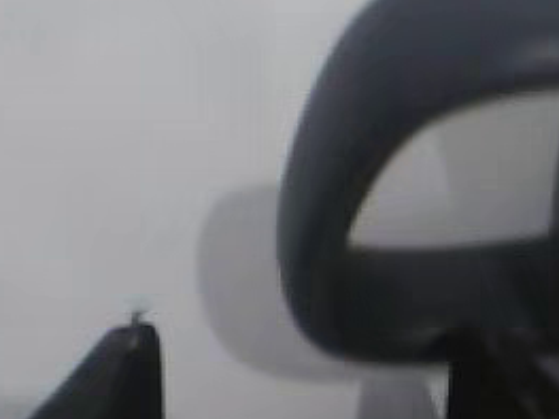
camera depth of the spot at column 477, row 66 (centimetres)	8.9
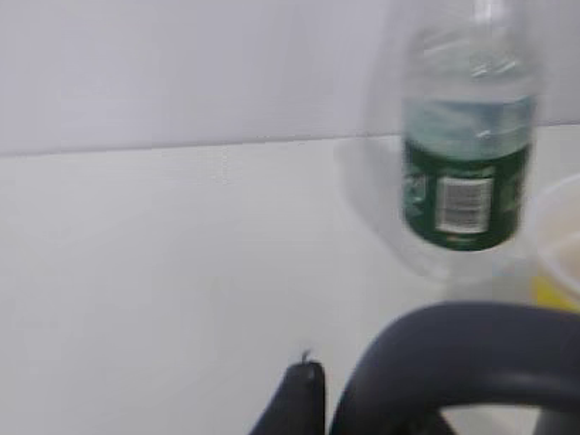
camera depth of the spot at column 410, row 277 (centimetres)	33.7
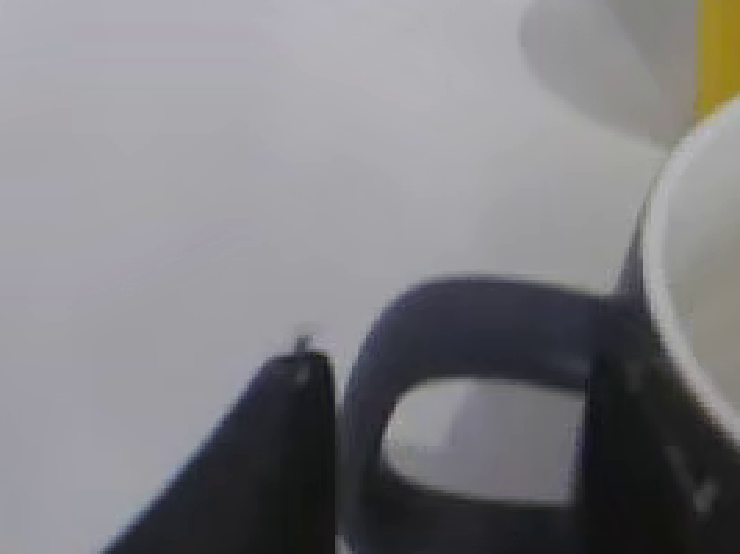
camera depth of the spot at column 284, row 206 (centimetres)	28.0
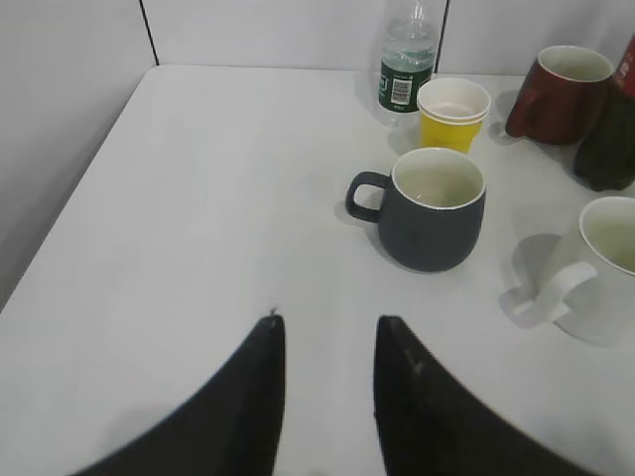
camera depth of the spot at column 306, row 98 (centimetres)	63.3
